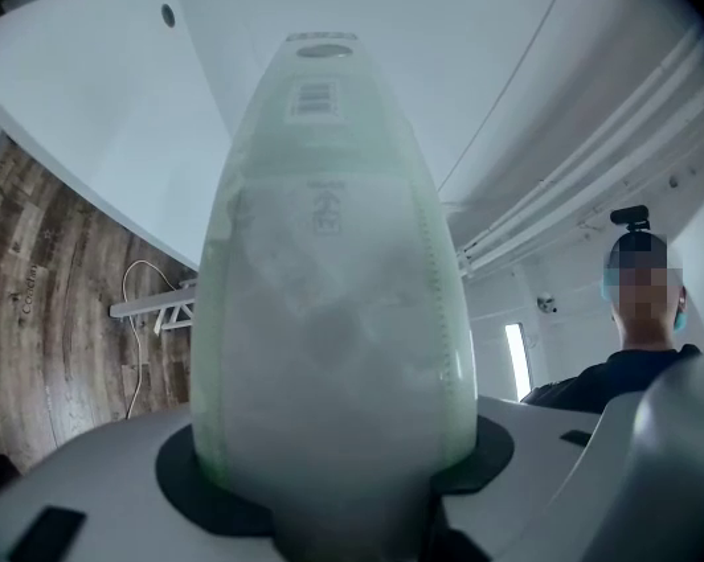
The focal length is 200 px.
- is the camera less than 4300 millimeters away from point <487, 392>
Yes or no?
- yes
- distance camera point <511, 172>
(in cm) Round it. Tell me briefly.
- The z-distance from the camera to point <511, 172> is 133 centimeters.
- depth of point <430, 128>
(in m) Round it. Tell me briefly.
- The camera is separated from point <430, 128> by 0.93 meters.
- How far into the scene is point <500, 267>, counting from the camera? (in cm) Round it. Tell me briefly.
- Point <500, 267> lies at roughly 231 centimeters from the camera.
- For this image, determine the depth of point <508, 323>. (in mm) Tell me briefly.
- From the viewpoint of this photo, point <508, 323> is 2379 millimeters away.
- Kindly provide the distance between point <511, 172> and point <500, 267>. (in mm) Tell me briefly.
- The distance from point <511, 172> to point <500, 267> is 1364 millimeters.
